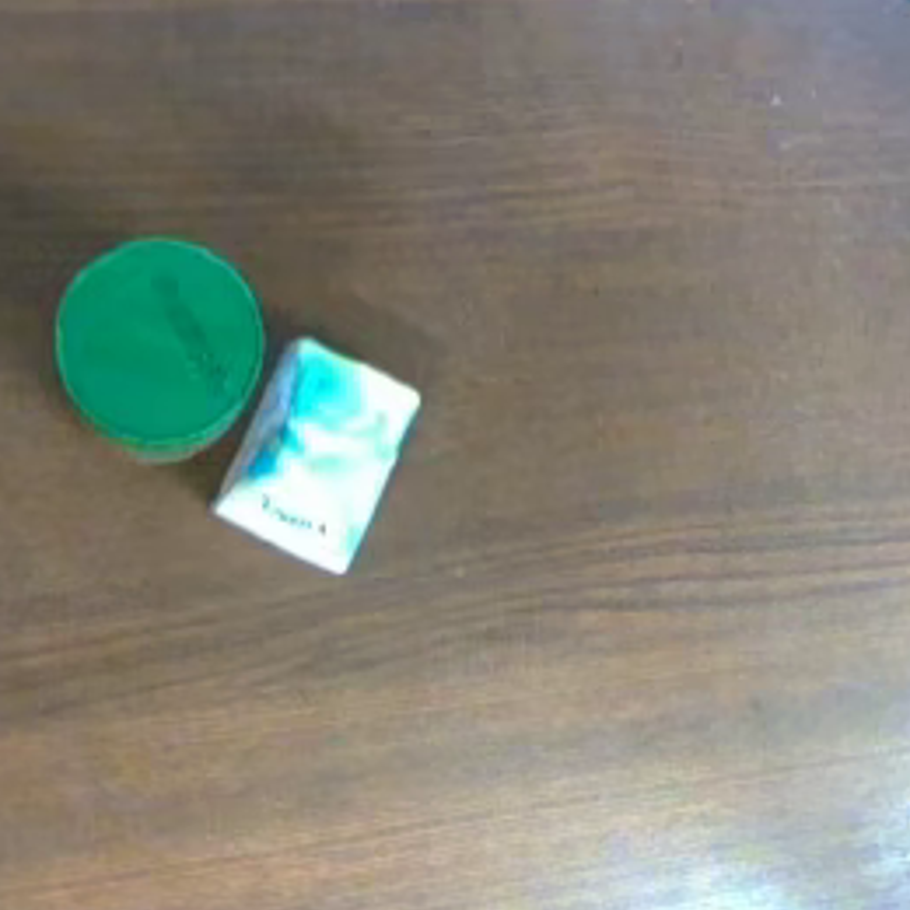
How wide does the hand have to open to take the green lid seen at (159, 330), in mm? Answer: Approximately 68 mm.
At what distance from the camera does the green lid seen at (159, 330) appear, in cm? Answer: Approximately 36.3 cm.
